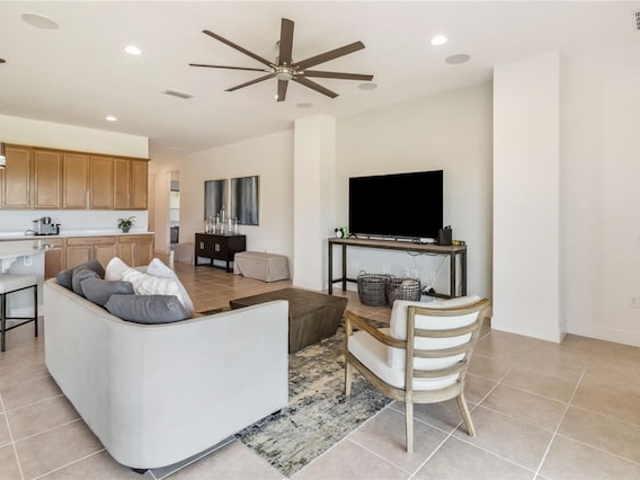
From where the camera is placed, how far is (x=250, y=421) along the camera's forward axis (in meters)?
2.02

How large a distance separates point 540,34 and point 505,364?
2986mm

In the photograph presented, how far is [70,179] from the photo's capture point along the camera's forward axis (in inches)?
238

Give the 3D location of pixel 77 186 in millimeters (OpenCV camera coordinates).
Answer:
(-4249, -937, 6109)

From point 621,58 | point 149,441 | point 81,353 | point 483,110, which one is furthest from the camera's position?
point 483,110

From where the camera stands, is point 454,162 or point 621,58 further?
point 454,162

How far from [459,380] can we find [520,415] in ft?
1.99

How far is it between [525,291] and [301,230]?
11.7 feet

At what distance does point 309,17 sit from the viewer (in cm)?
290

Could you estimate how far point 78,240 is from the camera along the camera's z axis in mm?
5868

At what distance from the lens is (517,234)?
3815mm

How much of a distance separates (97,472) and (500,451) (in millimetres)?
2104

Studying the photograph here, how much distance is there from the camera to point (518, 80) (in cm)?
376

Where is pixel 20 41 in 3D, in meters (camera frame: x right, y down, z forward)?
(-2.82, -1.88, 3.29)

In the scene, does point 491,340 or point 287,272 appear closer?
point 491,340

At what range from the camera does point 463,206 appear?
4.63 metres

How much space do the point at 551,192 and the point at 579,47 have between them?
143 cm

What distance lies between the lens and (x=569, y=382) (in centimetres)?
272

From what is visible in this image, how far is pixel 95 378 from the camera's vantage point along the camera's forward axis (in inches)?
73.4

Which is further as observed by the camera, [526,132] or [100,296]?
[526,132]

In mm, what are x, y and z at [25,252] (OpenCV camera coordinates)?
(-3212, 141, 3801)

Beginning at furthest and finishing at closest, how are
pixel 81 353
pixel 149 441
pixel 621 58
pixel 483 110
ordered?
pixel 483 110 > pixel 621 58 > pixel 81 353 > pixel 149 441

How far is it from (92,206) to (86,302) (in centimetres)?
511
